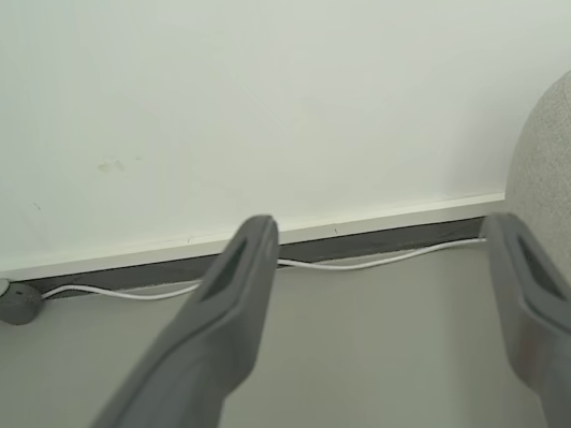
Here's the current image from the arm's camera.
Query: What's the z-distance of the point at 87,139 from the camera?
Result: Around 62.8 centimeters
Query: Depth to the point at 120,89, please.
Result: Around 57.9 centimeters
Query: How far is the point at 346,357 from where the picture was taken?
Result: Around 58.0 centimeters
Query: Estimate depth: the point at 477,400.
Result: Around 49.9 centimeters
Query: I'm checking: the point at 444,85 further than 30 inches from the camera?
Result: No
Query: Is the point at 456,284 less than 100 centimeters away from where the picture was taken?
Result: Yes
